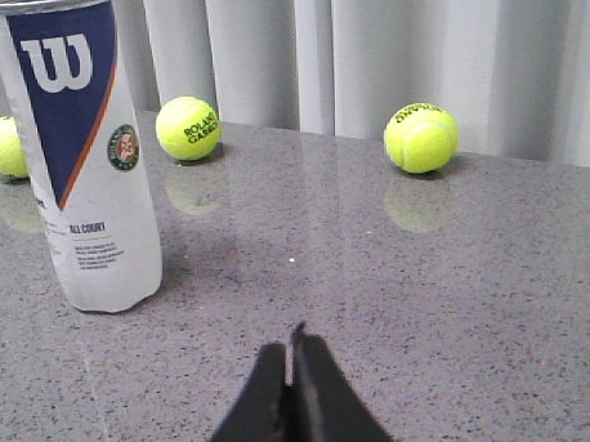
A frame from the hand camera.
### Using depth, how far is the point at 416,349 from the point at 421,387, in centimeters? Just the number.
3.2

### I'm checking: the point at 59,425 further than 21 centimetres from the camera?
Yes.

### How far apart are the point at 514,397 and the point at 59,425 in real space, point to point, in centimeters? Just the number.
24.9

### Could you check if the point at 441,8 is closer to the camera than 100 centimetres?
Yes.

### How far off is the point at 28,378 from the point at 441,8, in centimeters? Just the number.
49.8

### How far away does the point at 514,397 sit from the point where this was shot, in centimeters? Just the number.
35.0

### How far off is the point at 416,349 from whoever took this picture, in centimeters? Just the number.
38.9

### depth from camera for the point at 44,169
(in centimeters) Just the number.
38.4

